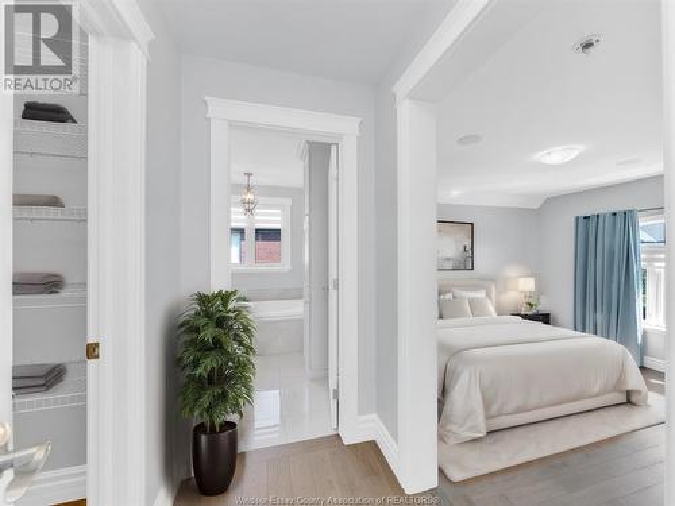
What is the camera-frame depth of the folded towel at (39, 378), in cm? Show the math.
Edges: (12, 378), (66, 371)
Physical size across the line of sight: about 25.8 cm
Apparent size = sqrt((66 - 12)^2 + (378 - 371)^2) = 54 px
Focal length: about 320 px
Depth = focal length * physical size / apparent size = 320 * 25.8 / 54 = 152.9 cm
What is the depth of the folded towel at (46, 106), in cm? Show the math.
Edges: (23, 105), (68, 109)
Physical size across the line of sight: about 21.7 cm
Apparent size = sqrt((68 - 23)^2 + (109 - 105)^2) = 45 px
Depth = focal length * physical size / apparent size = 320 * 21.7 / 45 = 154.3 cm
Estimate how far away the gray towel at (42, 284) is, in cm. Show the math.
Edges: (12, 283), (65, 283)
Physical size across the line of sight: about 24.4 cm
Apparent size = 65 - 12 = 53 px
Depth = focal length * physical size / apparent size = 320 * 24.4 / 53 = 147.3 cm
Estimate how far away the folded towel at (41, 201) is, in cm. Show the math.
Edges: (12, 199), (63, 201)
Physical size across the line of sight: about 23.9 cm
Apparent size = sqrt((63 - 12)^2 + (201 - 199)^2) = 51 px
Depth = focal length * physical size / apparent size = 320 * 23.9 / 51 = 150.0 cm
